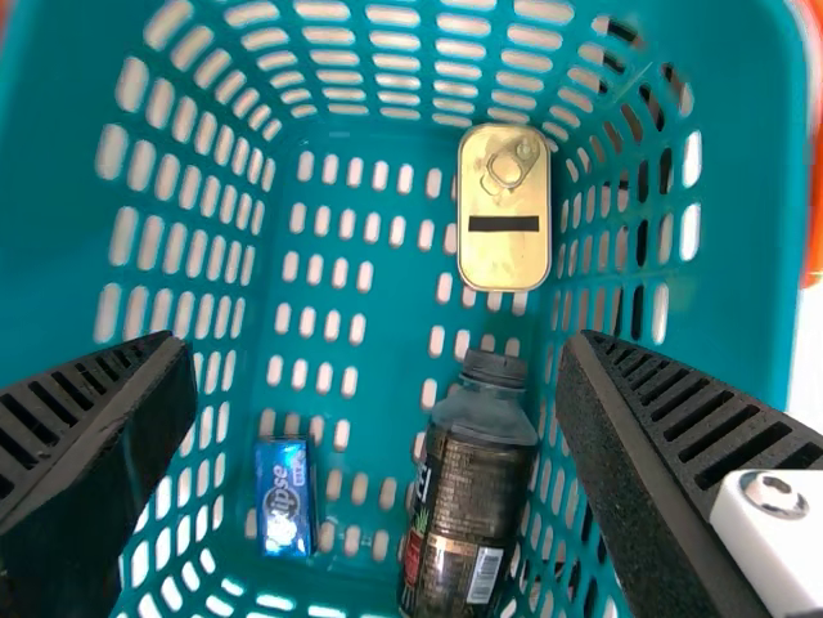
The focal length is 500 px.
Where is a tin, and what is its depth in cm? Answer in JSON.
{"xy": [504, 238], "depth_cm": 30.4}
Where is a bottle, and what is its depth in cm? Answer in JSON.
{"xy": [466, 516], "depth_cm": 28.1}
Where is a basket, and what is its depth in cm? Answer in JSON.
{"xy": [64, 245], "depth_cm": 18.3}
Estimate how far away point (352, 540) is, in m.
0.352
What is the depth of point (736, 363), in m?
0.163
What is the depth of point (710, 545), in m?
0.062
